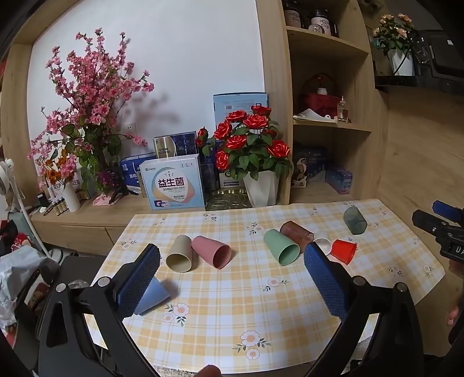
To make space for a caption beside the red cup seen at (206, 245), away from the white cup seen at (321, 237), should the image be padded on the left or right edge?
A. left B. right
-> A
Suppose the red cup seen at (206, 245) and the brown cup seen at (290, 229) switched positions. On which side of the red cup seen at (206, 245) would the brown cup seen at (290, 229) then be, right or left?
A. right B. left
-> B
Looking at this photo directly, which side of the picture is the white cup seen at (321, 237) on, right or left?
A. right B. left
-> A
